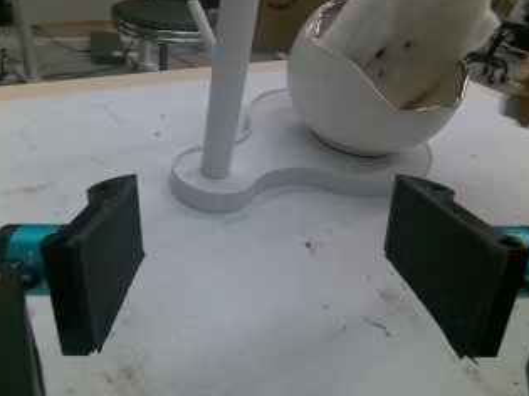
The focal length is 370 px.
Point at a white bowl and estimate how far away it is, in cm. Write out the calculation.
Pixel: (356, 123)
Opposite edges: (293, 45), (439, 128)
Size in pixels = sqrt((439 - 293)**2 + (128 - 45)**2) = 168 px
True size ~ 12.3 cm
Depth = focal length * true size / size in pixels = 370 * 12.3 / 168 = 27.1 cm
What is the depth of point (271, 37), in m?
2.518
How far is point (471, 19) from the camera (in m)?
0.253
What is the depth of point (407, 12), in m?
0.242
